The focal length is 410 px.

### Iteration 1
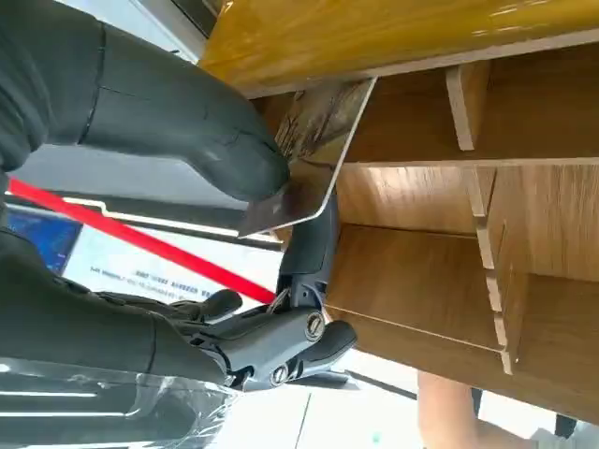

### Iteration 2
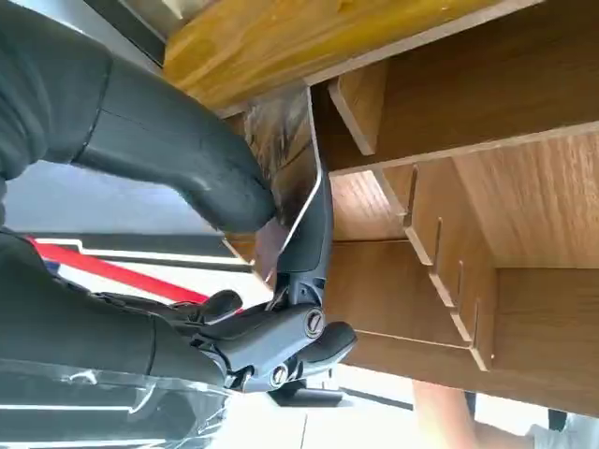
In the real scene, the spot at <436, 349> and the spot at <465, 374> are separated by two centimetres, point to point.
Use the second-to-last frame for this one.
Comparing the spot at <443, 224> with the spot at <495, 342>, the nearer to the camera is the spot at <495, 342>.
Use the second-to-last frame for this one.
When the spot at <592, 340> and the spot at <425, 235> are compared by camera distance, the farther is the spot at <425, 235>.
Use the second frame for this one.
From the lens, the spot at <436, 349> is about twenty-six centimetres away.
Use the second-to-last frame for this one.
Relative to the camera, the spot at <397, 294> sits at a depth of twenty-five centimetres.
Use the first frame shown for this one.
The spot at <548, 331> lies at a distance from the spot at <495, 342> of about four centimetres.
